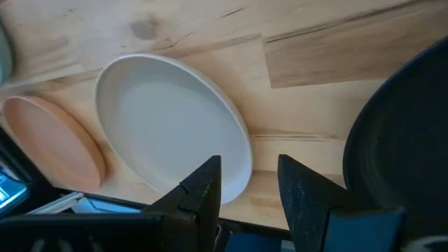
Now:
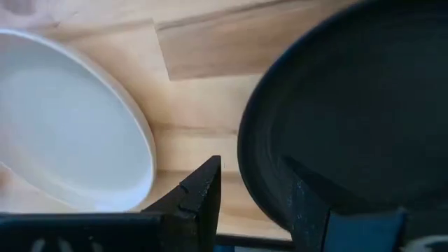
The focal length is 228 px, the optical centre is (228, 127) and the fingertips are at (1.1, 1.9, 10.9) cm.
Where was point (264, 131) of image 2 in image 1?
[370, 137]
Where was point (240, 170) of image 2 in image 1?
[343, 174]
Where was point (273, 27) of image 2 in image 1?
[391, 32]
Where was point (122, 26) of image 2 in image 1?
[231, 41]
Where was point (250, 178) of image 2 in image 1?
[351, 182]
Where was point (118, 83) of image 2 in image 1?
[222, 91]
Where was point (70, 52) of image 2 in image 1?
[184, 66]
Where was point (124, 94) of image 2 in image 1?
[228, 100]
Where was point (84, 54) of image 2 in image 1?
[195, 68]
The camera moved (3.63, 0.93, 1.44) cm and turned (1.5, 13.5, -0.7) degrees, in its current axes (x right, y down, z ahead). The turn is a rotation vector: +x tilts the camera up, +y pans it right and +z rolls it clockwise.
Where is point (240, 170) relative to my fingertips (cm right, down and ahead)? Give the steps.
Same point in image 1: (343, 174)
Lens distortion: small
Corrected for the turn = (343, 174) rotated by (-1.5, -13.5, 0.7) degrees = (282, 177)
Parallax in x = 282 − 240 = 42 px
Pixels from centre = 282 − 228 = 54 px
Depth = (focal length × move right − pixels from centre × move ahead) ÷ parallax = (228 × 3.63 − 54 × 1.44) ÷ 42 = (827.64 − 77.76) ÷ 42 = 749.88 ÷ 42 = 17.9 cm
Right of the camera = (x − centre x) × depth ÷ focal length = (240 − 228) × 17.9 ÷ 228 = 0.9 cm
Down from the camera = (y − centre y) × depth ÷ focal length = (170 − 127) × 17.9 ÷ 228 = 3.4 cm
From the fingertips = (right, down, depth) − fingertips = (0.9, 3.4, 17.9) − (1.1, 1.9, 10.9) = (-0.2, 1.5, 7.0) cm
Between the fingers? no
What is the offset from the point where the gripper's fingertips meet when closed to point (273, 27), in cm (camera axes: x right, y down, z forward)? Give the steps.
Same point in image 1: (391, 32)
Lens distortion: small
Corrected for the turn = (391, 32) rotated by (-1.5, -13.5, 0.7) degrees = (320, 51)
Parallax in x = 320 − 273 = 47 px
Pixels from centre = 320 − 228 = 92 px
Depth = (focal length × move right − pixels from centre × move ahead) ÷ parallax = (228 × 3.63 − 92 × 1.44) ÷ 47 = (827.64 − 132.48) ÷ 47 = 695.16 ÷ 47 = 14.8 cm
Right of the camera = (x − centre x) × depth ÷ focal length = (273 − 228) × 14.8 ÷ 228 = 2.9 cm
Down from the camera = (y − centre y) × depth ÷ focal length = (27 − 127) × 14.8 ÷ 228 = -6.5 cm
From the fingertips = (right, down, depth) − fingertips = (2.9, -6.5, 14.8) − (1.1, 1.9, 10.9) = (1.8, -8.4, 3.9) cm
Between the fingers? no
